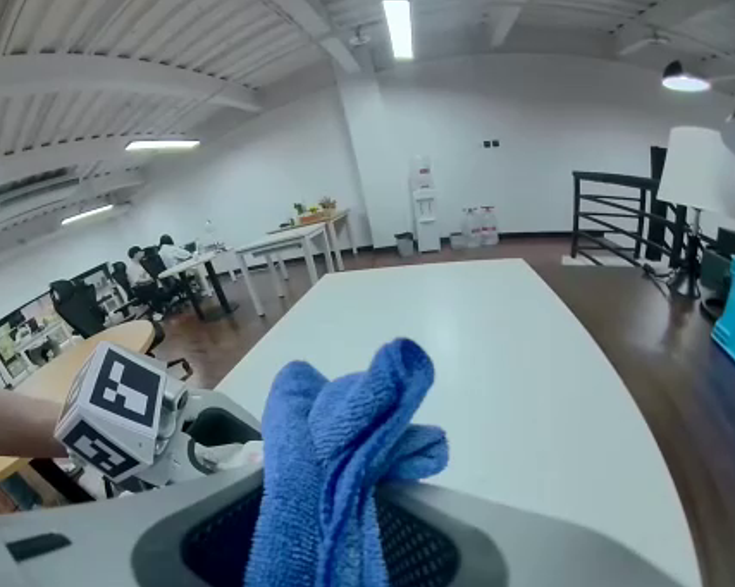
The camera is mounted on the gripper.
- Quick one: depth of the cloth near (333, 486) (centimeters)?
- 6.8 centimeters.
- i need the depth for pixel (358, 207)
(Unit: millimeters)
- 3986 millimeters.
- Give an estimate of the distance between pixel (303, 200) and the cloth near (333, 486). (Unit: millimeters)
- 4375 millimeters.
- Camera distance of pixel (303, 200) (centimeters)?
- 403.2 centimeters.
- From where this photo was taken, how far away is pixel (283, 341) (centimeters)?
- 48.5 centimeters.
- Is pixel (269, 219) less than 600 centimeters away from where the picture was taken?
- Yes.
